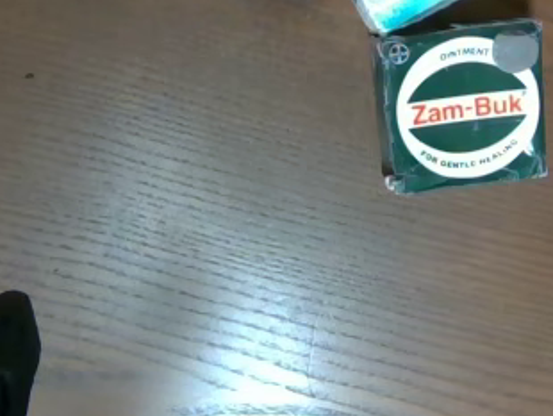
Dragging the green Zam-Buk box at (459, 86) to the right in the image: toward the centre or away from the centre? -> away from the centre
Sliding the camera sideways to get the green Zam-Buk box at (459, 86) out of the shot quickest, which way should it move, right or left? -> left
